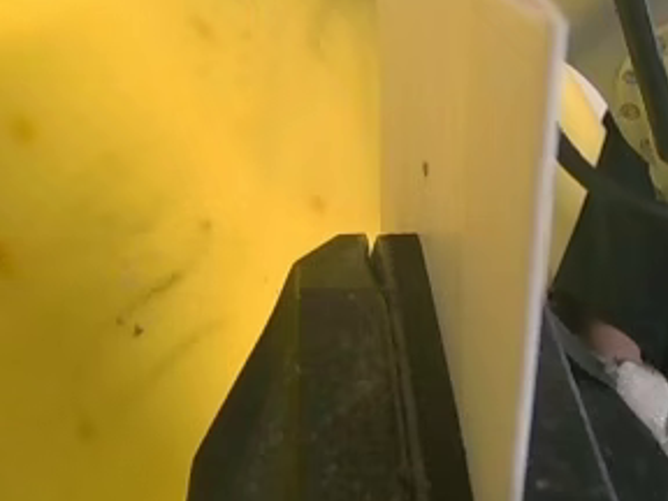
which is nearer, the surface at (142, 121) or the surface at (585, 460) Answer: surface at (585, 460)
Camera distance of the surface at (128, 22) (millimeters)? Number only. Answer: 181
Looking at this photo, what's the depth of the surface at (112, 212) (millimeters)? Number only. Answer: 159
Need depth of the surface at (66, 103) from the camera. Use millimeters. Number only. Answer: 159
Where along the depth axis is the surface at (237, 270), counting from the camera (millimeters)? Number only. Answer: 184
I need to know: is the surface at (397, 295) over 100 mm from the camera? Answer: no
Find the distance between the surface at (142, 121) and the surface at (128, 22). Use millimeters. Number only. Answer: 23
